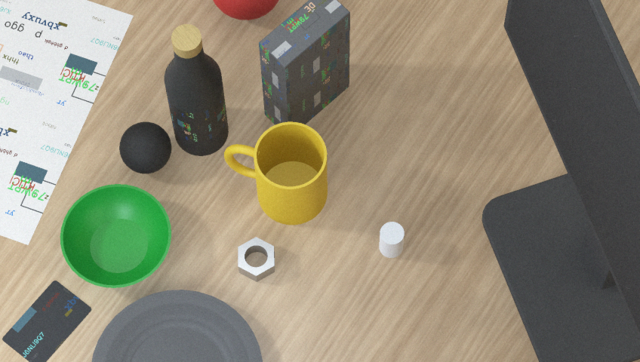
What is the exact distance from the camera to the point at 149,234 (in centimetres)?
206.8

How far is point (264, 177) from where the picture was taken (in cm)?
198.7

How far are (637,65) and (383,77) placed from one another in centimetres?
28.6

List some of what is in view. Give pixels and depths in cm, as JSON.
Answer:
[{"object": "card", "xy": [47, 323], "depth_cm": 203.6}, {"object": "mug", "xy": [287, 166], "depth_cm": 210.0}]

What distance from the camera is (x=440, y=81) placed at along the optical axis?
214.2 cm

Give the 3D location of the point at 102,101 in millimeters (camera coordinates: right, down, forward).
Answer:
(-243, -89, 2136)

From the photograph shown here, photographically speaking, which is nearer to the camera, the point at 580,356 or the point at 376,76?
the point at 580,356

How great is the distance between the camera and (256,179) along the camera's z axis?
79.66 inches

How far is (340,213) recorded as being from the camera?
6.831ft

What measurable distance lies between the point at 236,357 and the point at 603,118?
48.6cm

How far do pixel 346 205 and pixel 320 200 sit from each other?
0.141ft

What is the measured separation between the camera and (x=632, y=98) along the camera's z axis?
5.489 ft

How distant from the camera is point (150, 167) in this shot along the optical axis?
2.065 metres

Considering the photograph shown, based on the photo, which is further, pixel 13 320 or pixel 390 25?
pixel 390 25

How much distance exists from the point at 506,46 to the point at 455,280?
287 millimetres

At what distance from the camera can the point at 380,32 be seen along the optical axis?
216.6cm

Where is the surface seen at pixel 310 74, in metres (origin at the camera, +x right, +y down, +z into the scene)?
(-0.010, -0.113, 2.019)
